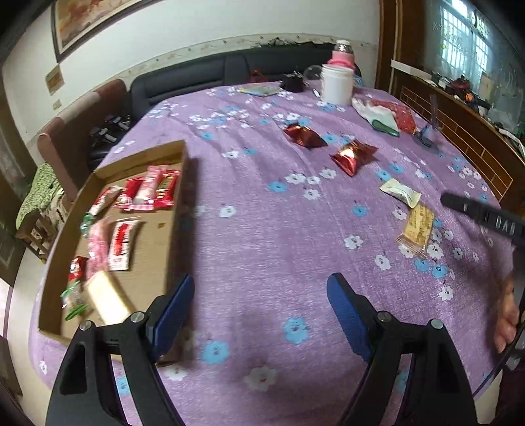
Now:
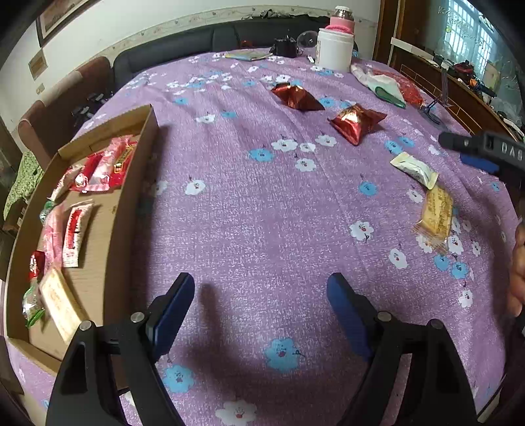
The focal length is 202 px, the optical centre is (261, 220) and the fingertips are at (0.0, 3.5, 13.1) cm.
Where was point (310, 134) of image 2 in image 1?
[315, 168]
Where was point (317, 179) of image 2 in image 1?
[320, 205]
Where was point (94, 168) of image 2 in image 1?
[137, 191]
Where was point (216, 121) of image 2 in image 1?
[240, 157]
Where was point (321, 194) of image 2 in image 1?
[323, 216]
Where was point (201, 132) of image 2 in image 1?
[228, 166]
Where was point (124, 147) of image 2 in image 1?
[163, 175]
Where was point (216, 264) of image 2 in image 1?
[247, 266]
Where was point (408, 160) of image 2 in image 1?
[395, 186]
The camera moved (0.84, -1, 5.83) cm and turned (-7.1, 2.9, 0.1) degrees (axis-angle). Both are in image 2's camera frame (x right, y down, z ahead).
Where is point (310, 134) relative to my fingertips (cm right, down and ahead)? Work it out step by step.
Same point in image 1: (315, 168)
Lens distortion: small
Corrected for the turn = (315, 168) rotated by (7.1, -2.9, -0.1) degrees = (306, 141)
Parallax in y = 141 − 134 = 7 px, too small to triangulate
Depth ≈ 21.1 cm
Right of the camera ≈ 5.6 cm
Down from the camera ≈ -9.9 cm
Offset = (right, down, depth) − fingertips = (5.6, -9.9, 21.1) − (0.0, 3.5, 13.1) = (5.6, -13.4, 8.0) cm
Would the fingertips close on that exact spot? no
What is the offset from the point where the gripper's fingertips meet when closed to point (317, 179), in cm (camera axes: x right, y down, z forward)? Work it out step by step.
Same point in image 1: (320, 205)
Lens distortion: small
Corrected for the turn = (320, 205) rotated by (7.1, -2.9, -0.1) degrees = (310, 180)
Parallax in x = 310 − 317 = -7 px, too small to triangulate
Depth ≈ 17.5 cm
Right of the camera ≈ 5.1 cm
Down from the camera ≈ -3.7 cm
Offset = (right, down, depth) − fingertips = (5.1, -3.7, 17.5) − (0.0, 3.5, 13.1) = (5.1, -7.2, 4.4) cm
Would the fingertips close on that exact spot? no
